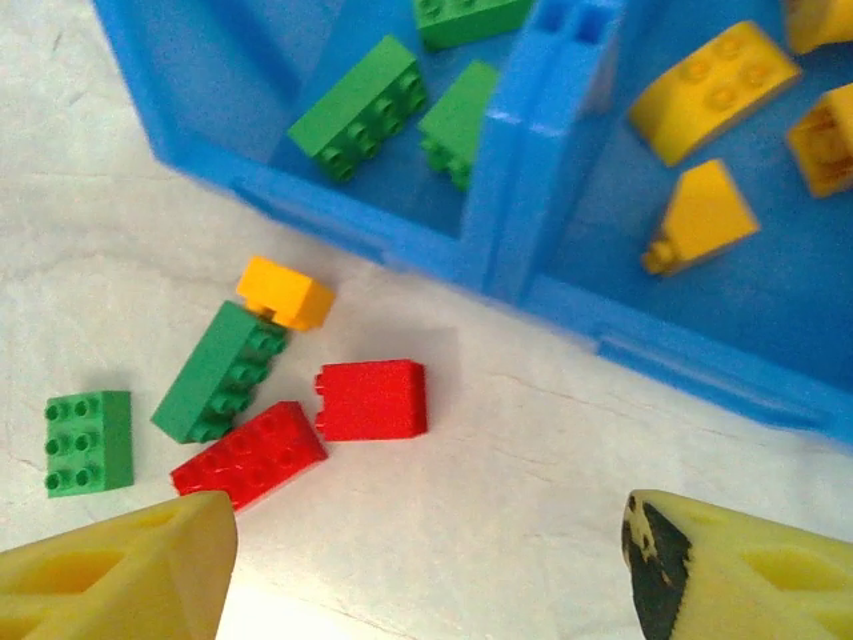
- Keeping the yellow lego at x=729, y=76 where it is, which way must the red lego at x=375, y=400 be moved to reach it, right or left?
a: left b: right
- b
- With an aperture of 0.8 in, is the gripper wide enough for the yellow lego at x=729, y=76?
a: No b: Yes
- a
- I'm curious, is the green lego at x=365, y=107 wider than 2 in?
a: Yes b: No
- b
- To reach the green lego at x=365, y=107, which way would the yellow lego at x=729, y=76 need to slide across the image, right or left?
a: left b: right
- a
